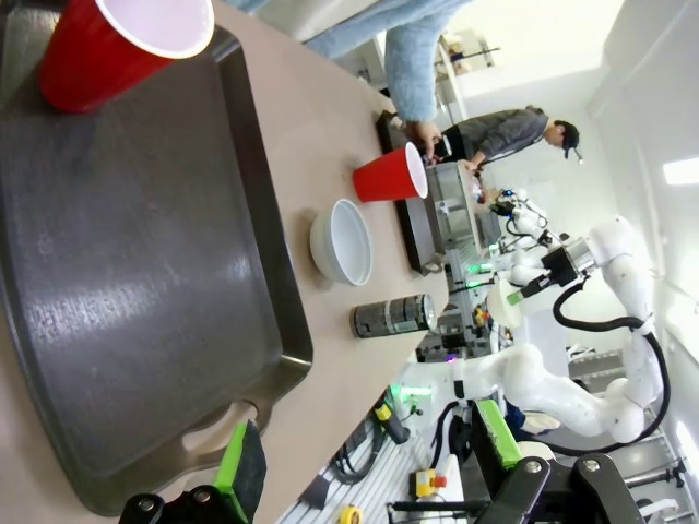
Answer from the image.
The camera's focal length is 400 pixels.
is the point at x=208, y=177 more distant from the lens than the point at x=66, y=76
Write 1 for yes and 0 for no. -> 1
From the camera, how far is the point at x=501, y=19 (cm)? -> 277.7
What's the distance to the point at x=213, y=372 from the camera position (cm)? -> 33.5
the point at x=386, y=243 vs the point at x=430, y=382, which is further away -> point at x=430, y=382
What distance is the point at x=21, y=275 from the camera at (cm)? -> 19.2
